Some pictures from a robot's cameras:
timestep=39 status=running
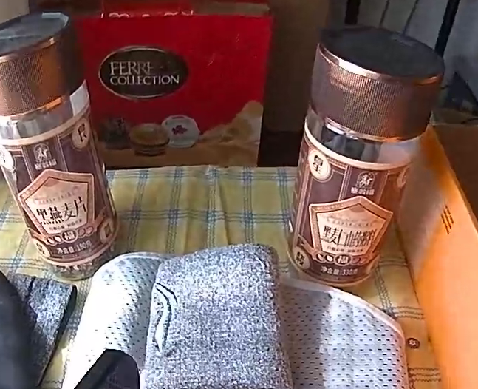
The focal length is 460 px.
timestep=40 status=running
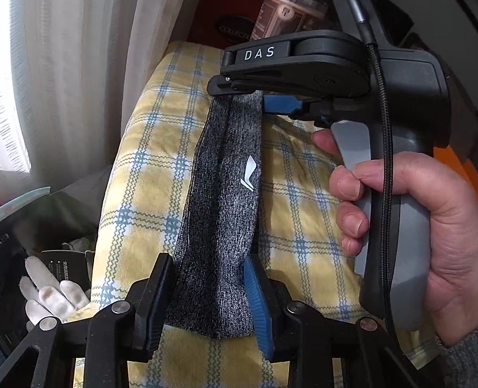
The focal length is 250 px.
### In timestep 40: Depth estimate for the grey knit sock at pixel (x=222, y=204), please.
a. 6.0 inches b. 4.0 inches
a

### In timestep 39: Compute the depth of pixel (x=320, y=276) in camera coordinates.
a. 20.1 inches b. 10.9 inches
b

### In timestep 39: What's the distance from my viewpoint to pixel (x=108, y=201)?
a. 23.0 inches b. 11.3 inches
b

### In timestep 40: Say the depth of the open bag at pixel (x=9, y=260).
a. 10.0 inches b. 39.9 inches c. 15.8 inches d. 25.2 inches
a

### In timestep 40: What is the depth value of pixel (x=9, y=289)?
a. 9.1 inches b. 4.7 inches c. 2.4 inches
a

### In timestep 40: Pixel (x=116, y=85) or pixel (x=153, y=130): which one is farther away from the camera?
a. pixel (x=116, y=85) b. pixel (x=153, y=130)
a

